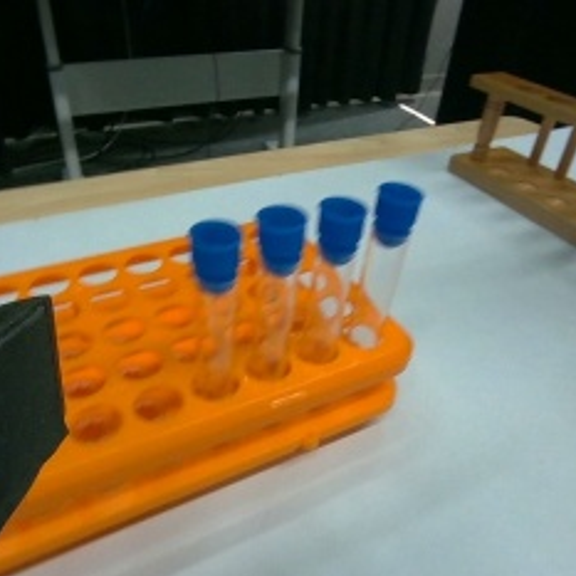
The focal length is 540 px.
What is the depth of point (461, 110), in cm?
149.6
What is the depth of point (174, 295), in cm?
24.5
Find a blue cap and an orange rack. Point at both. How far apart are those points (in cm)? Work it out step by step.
Blue cap: pixel (216, 236), depth ≈ 16.5 cm
Orange rack: pixel (161, 443), depth ≈ 18.3 cm
Gap in the image plane ≈ 7.2 cm
Depth gap = 18.3 - 16.5 = 1.8 cm
Total distance = sqrt(gap in the image plane^2 + depth gap^2) = sqrt(7.2^2 + 1.8^2) = 7.4 cm
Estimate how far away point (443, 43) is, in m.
2.65
